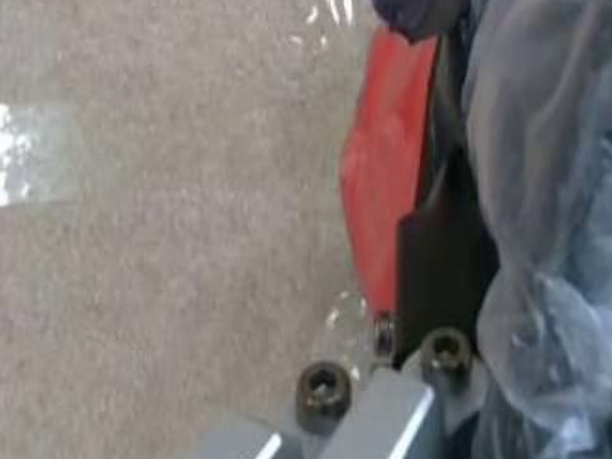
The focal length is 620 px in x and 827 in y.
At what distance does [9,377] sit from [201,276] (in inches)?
4.43

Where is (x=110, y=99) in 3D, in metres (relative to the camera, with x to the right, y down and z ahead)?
(-0.114, -0.059, 0.392)

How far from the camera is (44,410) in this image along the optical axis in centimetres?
39.4

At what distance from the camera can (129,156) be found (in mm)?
396

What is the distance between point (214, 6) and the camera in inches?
15.75

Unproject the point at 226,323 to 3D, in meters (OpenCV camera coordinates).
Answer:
(-0.048, 0.044, 0.410)

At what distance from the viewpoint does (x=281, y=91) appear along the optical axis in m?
0.410

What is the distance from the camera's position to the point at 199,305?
0.407 meters

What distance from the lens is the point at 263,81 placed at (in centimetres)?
40.7

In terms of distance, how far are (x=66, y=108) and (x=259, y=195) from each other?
4.63 inches

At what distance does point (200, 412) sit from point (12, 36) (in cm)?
19.9

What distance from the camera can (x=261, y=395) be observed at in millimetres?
415

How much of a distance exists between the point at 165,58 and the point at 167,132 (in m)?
0.034

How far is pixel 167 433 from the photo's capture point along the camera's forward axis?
0.406 meters

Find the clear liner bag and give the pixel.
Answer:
(597, 161)
